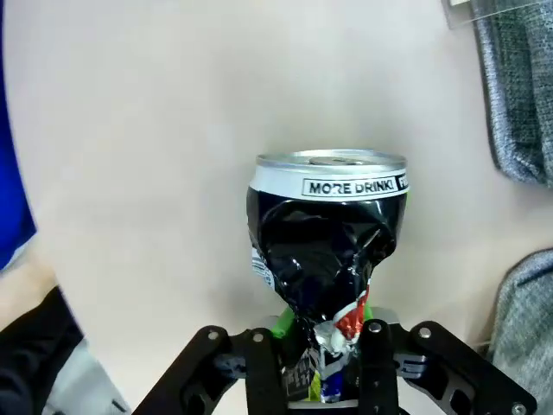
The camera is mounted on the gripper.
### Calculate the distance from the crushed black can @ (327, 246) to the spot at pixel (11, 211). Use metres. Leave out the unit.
0.254

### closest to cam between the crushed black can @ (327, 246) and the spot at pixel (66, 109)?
crushed black can @ (327, 246)

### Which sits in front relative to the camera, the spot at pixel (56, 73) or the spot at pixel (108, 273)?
spot at pixel (56, 73)

